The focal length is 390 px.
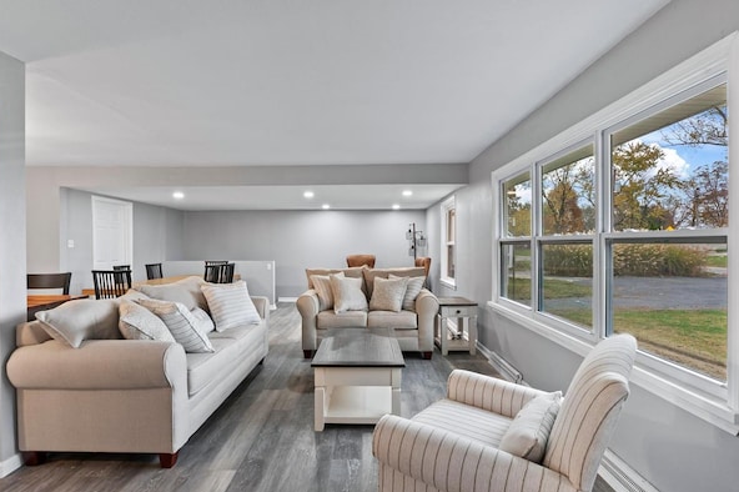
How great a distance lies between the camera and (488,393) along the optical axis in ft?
6.32

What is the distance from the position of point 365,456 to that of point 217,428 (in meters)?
1.10

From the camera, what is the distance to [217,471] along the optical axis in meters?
2.23

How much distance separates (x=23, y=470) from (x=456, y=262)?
5.09 m

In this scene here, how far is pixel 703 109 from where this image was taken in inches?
68.2

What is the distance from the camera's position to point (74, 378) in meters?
2.22

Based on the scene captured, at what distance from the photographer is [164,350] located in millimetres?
2231

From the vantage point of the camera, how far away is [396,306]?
4676 millimetres

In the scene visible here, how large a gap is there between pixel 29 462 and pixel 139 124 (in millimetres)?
2711

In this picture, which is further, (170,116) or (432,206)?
(432,206)

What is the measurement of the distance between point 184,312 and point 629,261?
9.64 feet

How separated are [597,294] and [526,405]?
1.02 metres

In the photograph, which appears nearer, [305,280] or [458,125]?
[458,125]

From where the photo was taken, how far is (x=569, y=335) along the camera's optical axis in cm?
269

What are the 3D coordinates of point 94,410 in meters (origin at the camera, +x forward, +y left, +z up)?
(2.26, 1.59, -0.95)

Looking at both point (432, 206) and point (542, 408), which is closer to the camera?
point (542, 408)

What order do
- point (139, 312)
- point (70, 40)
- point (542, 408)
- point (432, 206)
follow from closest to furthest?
point (542, 408), point (70, 40), point (139, 312), point (432, 206)

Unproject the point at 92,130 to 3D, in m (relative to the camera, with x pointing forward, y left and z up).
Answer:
(3.75, 2.66, 1.11)

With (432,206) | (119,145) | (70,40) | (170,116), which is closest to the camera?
(70,40)

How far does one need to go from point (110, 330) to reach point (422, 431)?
2242 mm

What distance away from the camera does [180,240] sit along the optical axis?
917 cm

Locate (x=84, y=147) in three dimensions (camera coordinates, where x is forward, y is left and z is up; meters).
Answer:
(4.38, 3.20, 1.10)

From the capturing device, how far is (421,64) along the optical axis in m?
2.40
